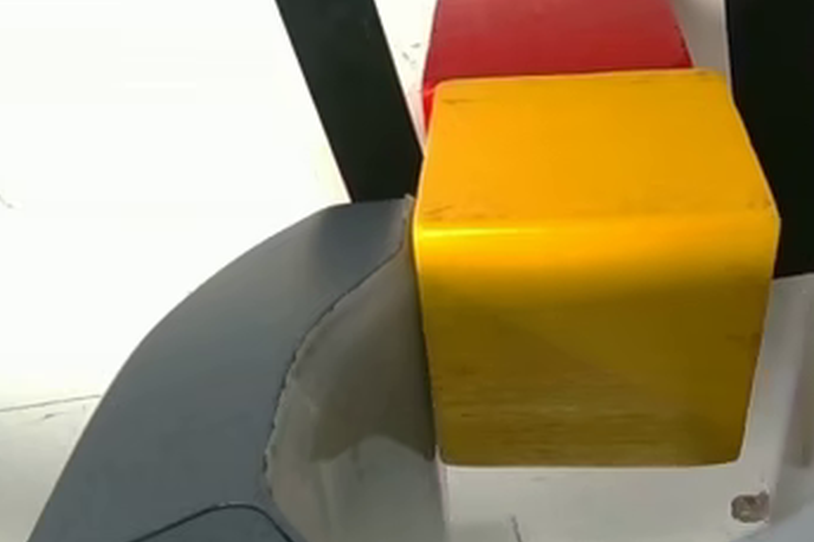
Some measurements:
**Based on the image, is the yellow cube at (595, 221) more than 3 inches across?**
Nope.

**left or right: which way must the yellow cube at (595, 221) shift to be centred horizontally in the frame?**
left

